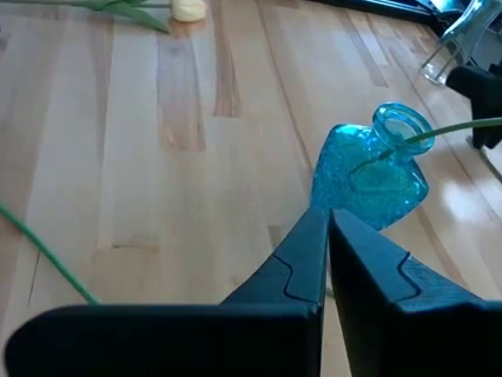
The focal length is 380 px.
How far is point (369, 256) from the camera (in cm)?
7.4
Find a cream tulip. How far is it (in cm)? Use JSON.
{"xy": [185, 5], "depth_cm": 45.9}
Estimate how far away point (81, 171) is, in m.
0.303
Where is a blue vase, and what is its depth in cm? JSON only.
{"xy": [377, 177], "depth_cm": 28.2}
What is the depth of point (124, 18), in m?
0.440
